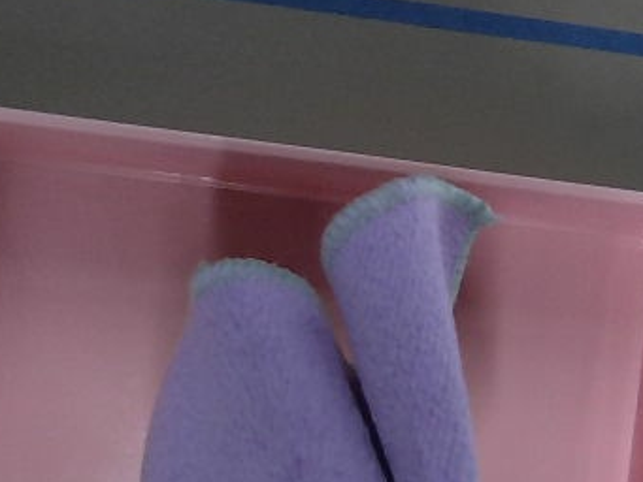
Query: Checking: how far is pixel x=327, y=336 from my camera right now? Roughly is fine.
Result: Around 20 cm.
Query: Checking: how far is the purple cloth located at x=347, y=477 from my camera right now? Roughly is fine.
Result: Around 18 cm.
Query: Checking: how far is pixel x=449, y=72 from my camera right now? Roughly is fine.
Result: Around 38 cm.
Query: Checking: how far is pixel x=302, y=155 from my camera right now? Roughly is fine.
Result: Around 28 cm.
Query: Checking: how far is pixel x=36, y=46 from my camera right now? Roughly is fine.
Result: Around 37 cm.
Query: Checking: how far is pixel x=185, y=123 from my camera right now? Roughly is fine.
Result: Around 37 cm.
